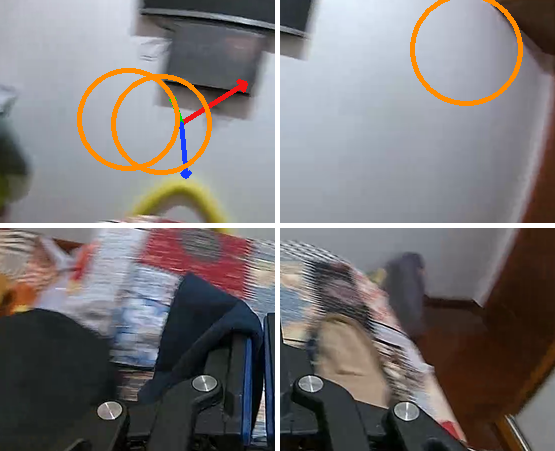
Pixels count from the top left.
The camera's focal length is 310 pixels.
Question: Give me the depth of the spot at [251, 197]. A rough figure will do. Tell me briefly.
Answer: Roughly 1.4 m from the viewpoint.

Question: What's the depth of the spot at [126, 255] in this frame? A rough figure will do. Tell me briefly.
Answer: The depth is 0.5 m.

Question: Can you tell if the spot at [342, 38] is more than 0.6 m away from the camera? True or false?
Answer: true

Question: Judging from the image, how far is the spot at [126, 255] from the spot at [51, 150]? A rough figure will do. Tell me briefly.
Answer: Close to 1.1 m.

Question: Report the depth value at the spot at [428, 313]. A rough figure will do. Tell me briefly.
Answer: The depth is 1.8 m.

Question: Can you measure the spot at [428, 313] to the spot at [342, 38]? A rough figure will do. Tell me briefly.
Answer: It's about 1.7 m.

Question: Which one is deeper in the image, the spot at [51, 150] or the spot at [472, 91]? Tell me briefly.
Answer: The spot at [472, 91] is farther.

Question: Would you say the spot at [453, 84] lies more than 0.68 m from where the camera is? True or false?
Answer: true

